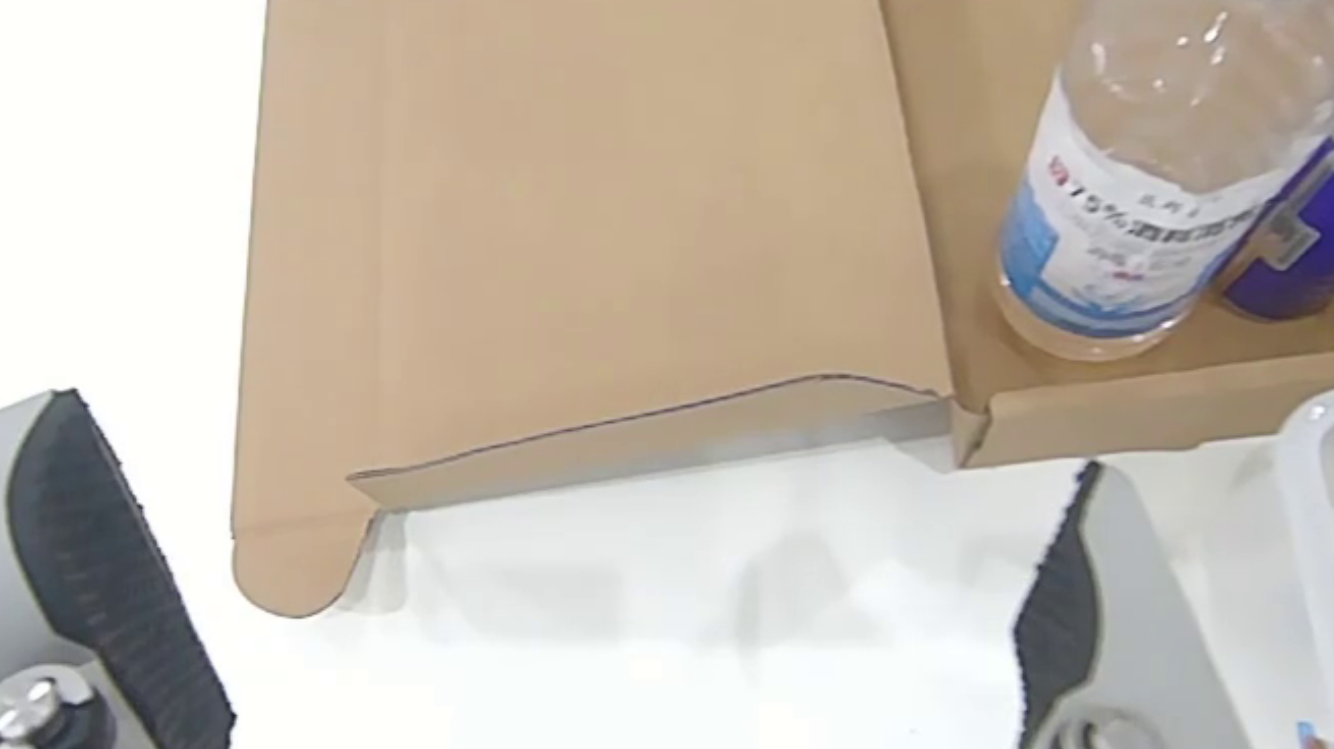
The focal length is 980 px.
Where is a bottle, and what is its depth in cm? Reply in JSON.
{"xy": [1214, 47], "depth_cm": 21.2}
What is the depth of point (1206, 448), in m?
0.33
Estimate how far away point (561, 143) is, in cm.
37.2
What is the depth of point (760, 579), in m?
0.35
